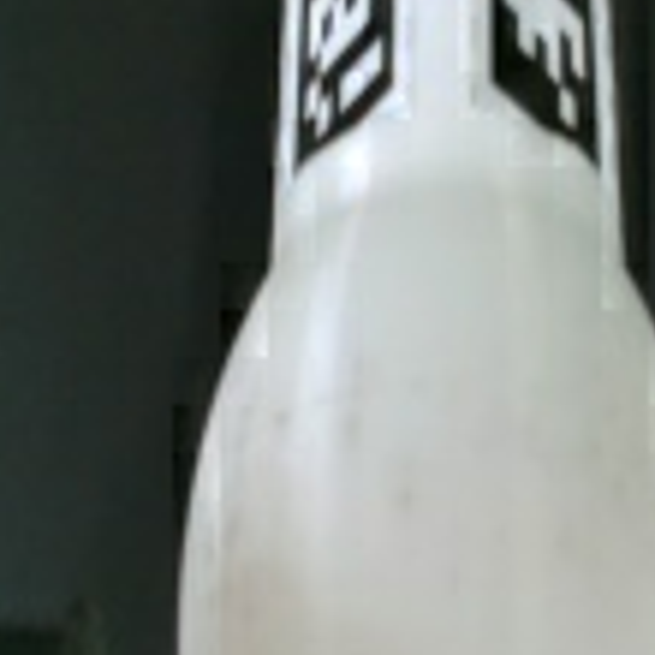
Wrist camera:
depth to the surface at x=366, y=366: 9.0 cm
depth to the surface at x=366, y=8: 10.7 cm
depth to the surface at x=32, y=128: 15.9 cm
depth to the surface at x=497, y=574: 8.5 cm
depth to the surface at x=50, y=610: 14.6 cm
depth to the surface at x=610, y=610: 8.7 cm
